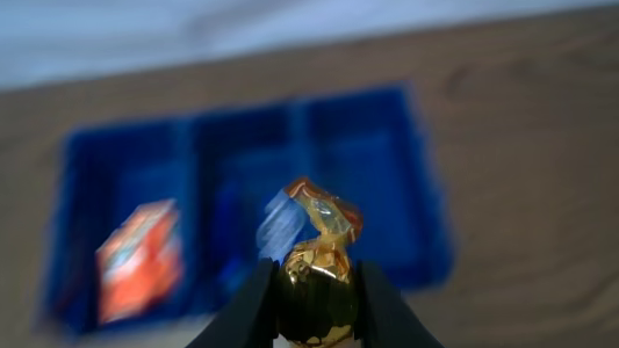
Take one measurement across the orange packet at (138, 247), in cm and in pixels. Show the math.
Physical size: about 9.5 cm
Edges: (138, 207), (140, 314)
Apparent size = sqrt((140 - 138)^2 + (314 - 207)^2) = 107 px
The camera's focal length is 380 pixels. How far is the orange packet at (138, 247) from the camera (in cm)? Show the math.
Depth = focal length * physical size / apparent size = 380 * 9.5 / 107 = 33.7 cm
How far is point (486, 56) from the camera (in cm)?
44.9
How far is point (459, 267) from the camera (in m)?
0.345
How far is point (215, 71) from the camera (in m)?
0.454
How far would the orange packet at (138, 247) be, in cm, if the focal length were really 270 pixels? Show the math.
Depth = focal length * physical size / apparent size = 270 * 9.5 / 107 = 24.0 cm
